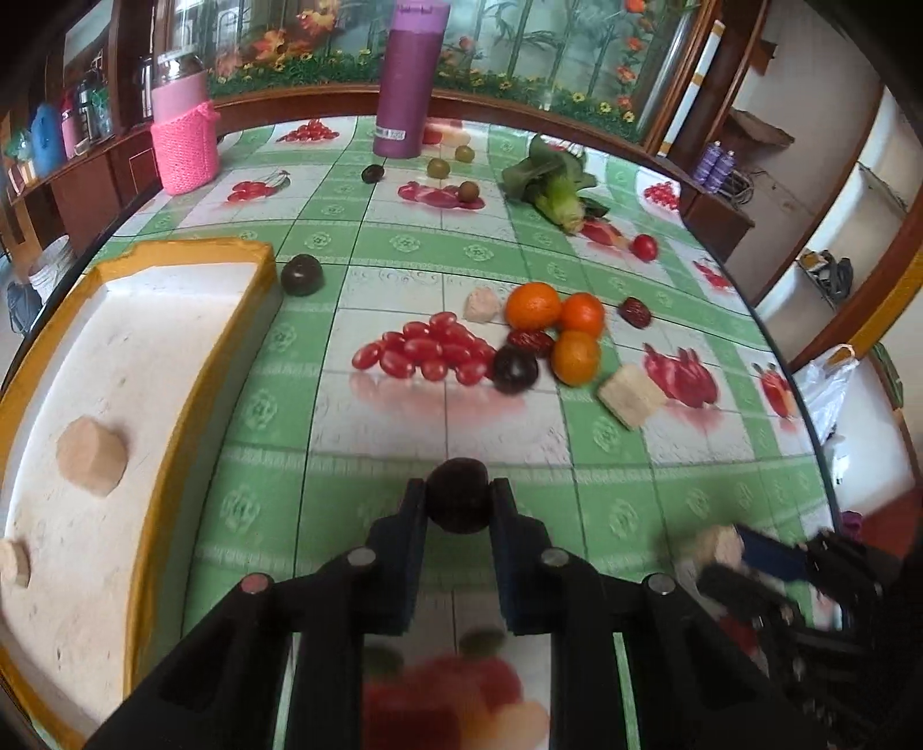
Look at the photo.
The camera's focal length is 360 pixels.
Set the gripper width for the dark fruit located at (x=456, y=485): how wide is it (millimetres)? Close to 21 millimeters.
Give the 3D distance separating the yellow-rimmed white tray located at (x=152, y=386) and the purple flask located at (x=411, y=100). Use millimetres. roughly 385 millimeters
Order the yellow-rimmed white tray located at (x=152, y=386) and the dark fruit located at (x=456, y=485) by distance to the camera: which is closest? The dark fruit.
